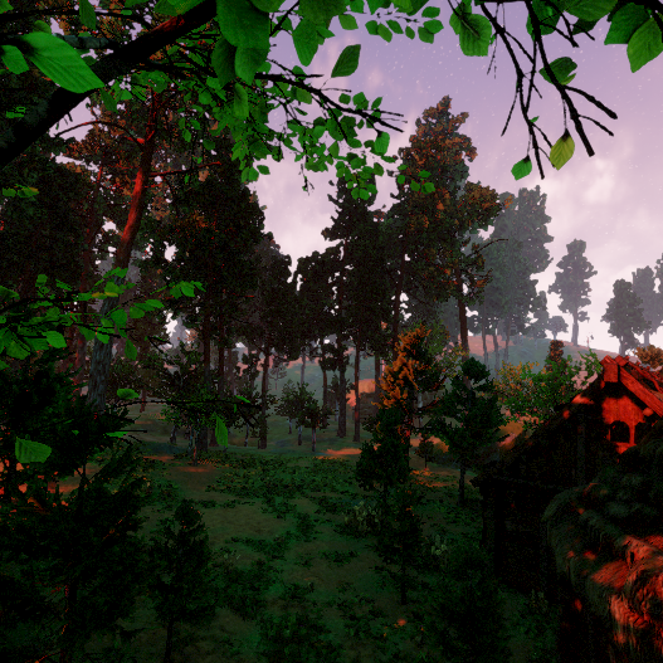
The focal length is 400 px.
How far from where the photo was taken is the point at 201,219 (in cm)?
3228

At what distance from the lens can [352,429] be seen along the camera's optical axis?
5601 centimetres

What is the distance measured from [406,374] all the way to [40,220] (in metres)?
35.1

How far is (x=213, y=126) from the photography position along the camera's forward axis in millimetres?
77668

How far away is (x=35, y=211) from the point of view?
34.7 m

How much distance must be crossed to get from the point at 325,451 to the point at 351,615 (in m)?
31.0

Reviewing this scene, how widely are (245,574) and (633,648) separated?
11967mm

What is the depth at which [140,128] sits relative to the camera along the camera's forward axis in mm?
53422

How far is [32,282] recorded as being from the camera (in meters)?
37.3

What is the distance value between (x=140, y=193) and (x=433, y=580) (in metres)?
35.7

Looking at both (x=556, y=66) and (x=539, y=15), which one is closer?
(x=539, y=15)

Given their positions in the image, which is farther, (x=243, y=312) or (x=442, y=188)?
(x=442, y=188)

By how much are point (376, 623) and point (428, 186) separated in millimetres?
12217

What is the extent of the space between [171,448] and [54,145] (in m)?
27.7

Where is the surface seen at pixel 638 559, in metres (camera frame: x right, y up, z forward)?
(4.42, -3.30, 5.89)

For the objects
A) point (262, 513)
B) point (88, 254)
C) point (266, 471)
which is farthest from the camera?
point (88, 254)

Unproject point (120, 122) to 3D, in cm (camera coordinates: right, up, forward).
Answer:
(-2631, 2587, 4985)

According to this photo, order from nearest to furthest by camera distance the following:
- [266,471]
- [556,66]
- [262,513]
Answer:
[556,66]
[262,513]
[266,471]

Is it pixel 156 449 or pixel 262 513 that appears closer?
pixel 262 513

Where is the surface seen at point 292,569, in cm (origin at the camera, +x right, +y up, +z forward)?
(-149, -905, 1496)

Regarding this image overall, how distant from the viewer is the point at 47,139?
33589 millimetres

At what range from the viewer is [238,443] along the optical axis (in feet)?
181

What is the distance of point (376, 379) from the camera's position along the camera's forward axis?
6334 centimetres
